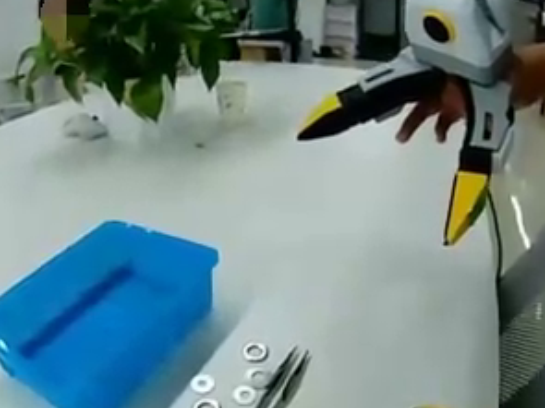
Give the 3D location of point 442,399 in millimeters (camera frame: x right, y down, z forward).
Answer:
(131, 136, 240)

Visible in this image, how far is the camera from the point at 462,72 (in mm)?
259

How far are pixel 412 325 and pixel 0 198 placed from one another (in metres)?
0.585

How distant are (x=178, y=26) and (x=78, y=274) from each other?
0.437 m

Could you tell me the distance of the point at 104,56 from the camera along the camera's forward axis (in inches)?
21.88

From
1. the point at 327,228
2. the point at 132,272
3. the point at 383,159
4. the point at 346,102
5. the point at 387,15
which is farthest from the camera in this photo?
the point at 387,15

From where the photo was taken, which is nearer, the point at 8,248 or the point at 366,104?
the point at 366,104

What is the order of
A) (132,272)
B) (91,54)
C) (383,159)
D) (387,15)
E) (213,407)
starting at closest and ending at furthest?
(213,407), (132,272), (91,54), (383,159), (387,15)

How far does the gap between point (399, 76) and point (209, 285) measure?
224 millimetres

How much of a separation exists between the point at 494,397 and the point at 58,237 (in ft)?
1.551

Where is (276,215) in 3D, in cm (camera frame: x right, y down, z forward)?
(0.5, 1.3, 46.8)

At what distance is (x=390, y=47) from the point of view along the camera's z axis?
19.015 feet

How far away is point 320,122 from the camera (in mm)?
286

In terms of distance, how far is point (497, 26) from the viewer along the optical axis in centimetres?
22.8

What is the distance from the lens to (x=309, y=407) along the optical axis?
237mm

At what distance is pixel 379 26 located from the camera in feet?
18.718

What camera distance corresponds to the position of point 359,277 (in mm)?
367

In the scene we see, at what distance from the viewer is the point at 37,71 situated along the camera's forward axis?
1.748 ft

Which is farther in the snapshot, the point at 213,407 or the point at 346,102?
the point at 346,102

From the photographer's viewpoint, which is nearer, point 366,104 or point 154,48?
point 366,104

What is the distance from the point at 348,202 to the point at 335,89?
801 millimetres

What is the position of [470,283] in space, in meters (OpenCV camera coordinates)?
(0.208, 0.075, 0.361)

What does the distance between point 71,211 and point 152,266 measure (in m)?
0.205
